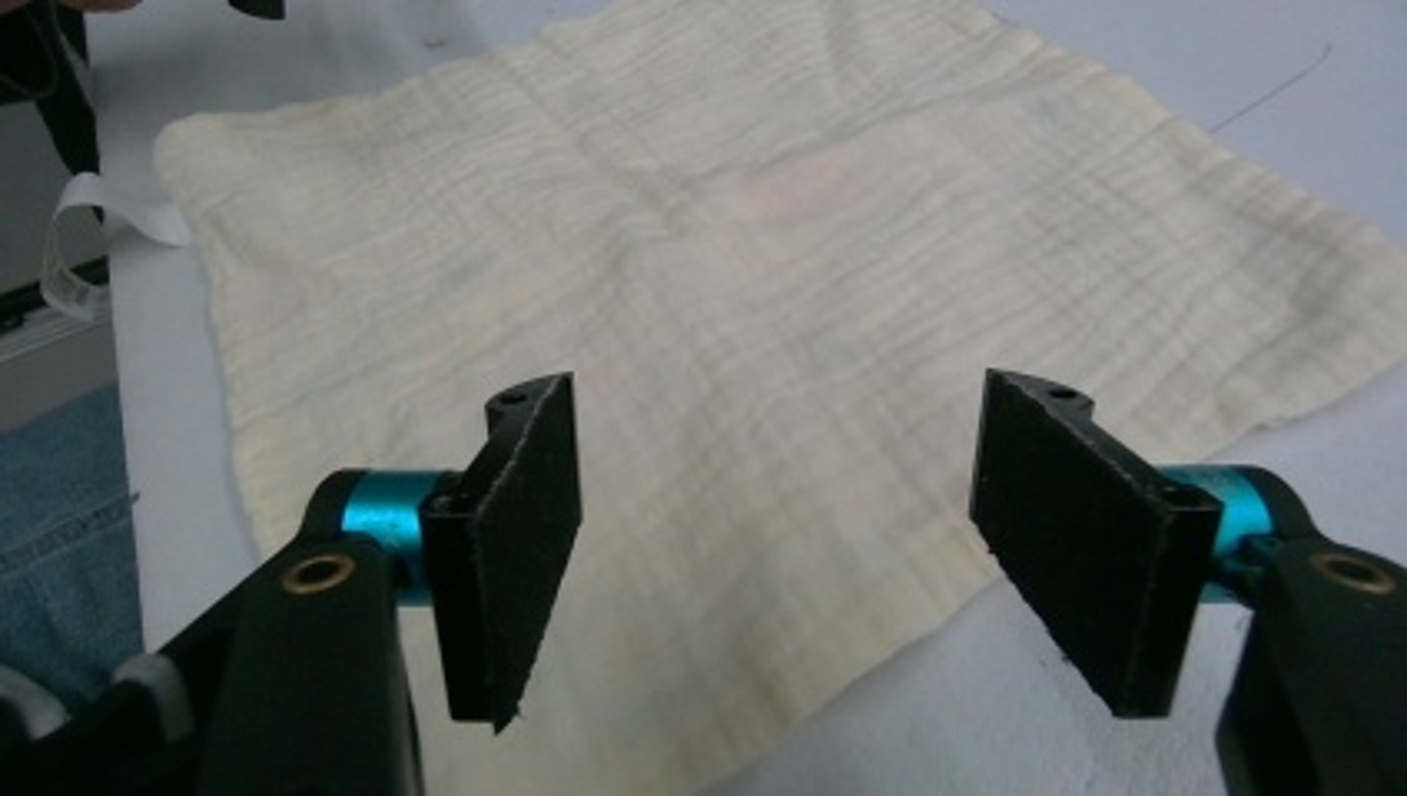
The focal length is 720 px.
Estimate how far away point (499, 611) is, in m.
0.074
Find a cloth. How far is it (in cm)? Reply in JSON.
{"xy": [731, 283], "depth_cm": 21.1}
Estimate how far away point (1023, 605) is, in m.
0.148
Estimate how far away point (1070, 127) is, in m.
0.234
